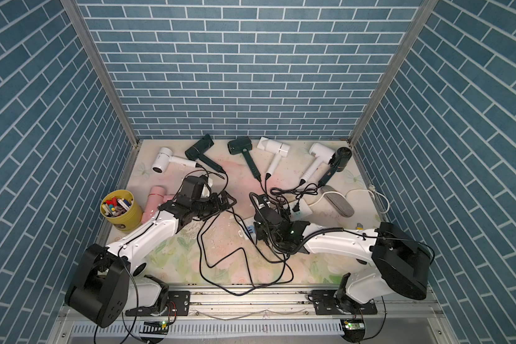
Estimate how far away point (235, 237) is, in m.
0.90
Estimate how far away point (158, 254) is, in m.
0.86
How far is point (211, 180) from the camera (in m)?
0.83
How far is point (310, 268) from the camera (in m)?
0.83
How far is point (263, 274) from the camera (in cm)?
81.3
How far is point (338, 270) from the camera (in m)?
0.83
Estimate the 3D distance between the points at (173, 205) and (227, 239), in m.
0.34
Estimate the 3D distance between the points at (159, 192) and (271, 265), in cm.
52.9
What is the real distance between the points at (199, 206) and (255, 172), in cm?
41.5
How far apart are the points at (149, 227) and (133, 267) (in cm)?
9.5
